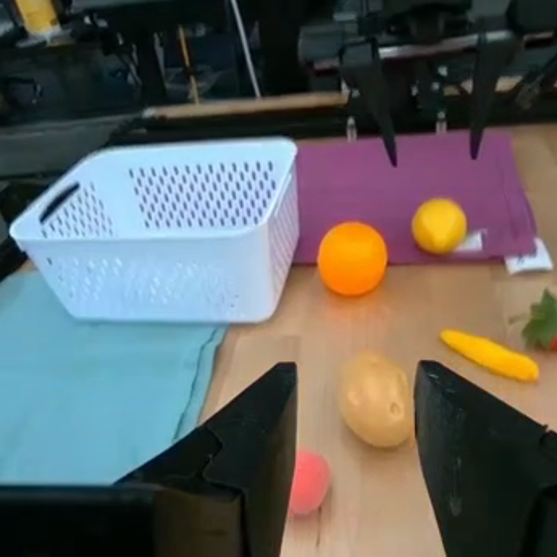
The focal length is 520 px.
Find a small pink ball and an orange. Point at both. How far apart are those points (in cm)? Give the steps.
Small pink ball: pixel (312, 475), depth ≈ 25.6 cm
Orange: pixel (351, 252), depth ≈ 37.6 cm
Offset across the image ≈ 12.2 cm
Depth offset = 37.6 - 25.6 = 12.0 cm
Straight-line distance = √(offset across the image² + depth offset²) = √(12.2² + 12.0²) = 17.1 cm
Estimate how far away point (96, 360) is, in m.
0.371
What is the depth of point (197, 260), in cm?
34.9
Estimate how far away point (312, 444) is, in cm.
29.8
